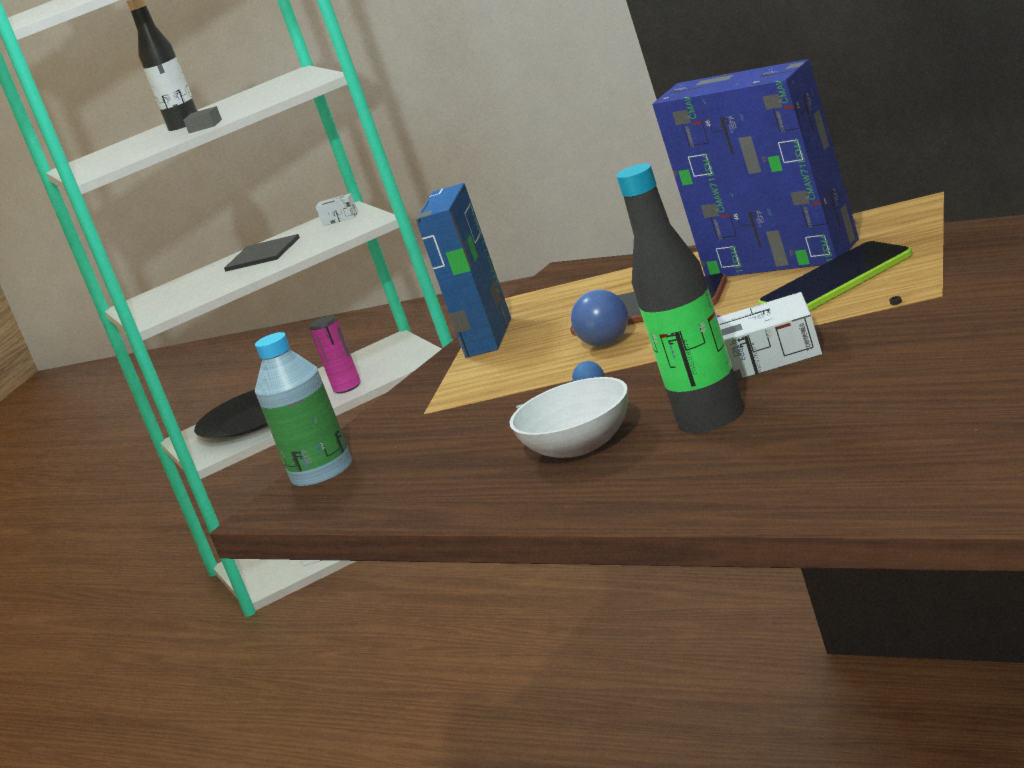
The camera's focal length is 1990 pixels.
Input: If I drew a straight line from the bottle at column 678, row 312 to the box at column 757, row 170, how long would it be? Use m. Digits only.
Output: 0.36
Input: If I drew a straight line from the surface at column 558, row 47 to the surface at column 314, row 409, how long would it be? Use m. Digits only.
Output: 2.80
Input: If I drew a straight line from the surface at column 707, row 280 to the surface at column 720, row 246, how long would it be? Use m. Digits only.
Output: 0.04
Input: If I drew a straight line from the surface at column 361, row 206 to the surface at column 64, row 738, how long would it be? Use m. Digits only.
Output: 1.09
